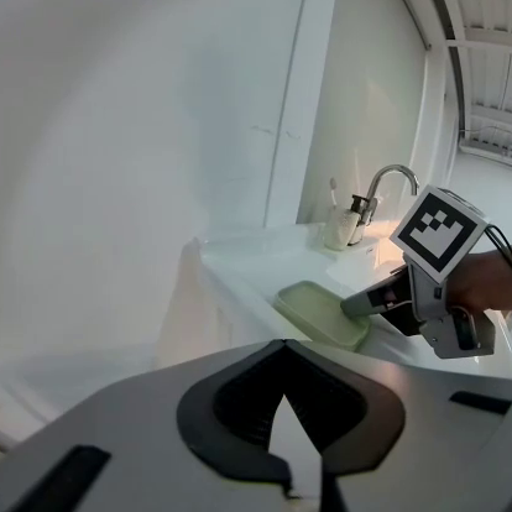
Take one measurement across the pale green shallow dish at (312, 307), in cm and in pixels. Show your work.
Physical span ≈ 12.2 cm
Edge pixels: (285, 289), (361, 343)
Span in the image = √((361 - 285)² + (343 - 289)²) = 93 px
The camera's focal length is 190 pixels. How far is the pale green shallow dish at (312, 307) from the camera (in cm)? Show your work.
Distance = focal length × physical span / span in the image = 190 × 12.2 / 93 = 24.9 cm
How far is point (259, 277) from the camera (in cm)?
28.6
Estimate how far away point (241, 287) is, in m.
0.247
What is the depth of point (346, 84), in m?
0.585
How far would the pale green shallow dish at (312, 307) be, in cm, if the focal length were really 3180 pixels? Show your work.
Distance = focal length × physical span / span in the image = 3180 × 12.2 / 93 = 417.2 cm
